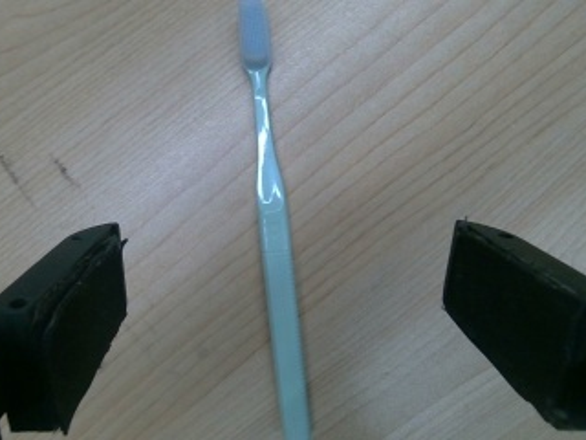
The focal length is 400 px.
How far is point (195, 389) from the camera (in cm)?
18.1
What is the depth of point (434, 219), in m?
0.17
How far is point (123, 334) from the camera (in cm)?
18.1
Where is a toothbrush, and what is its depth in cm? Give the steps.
Pixel: (271, 211)
Edges: (259, 221), (288, 218)
Span in the image = sqrt((288 - 259)**2 + (221 - 218)**2) = 29 px
Real span ~ 1.2 cm
Depth = focal length * real span / span in the image = 400 * 1.2 / 29 = 16.6 cm
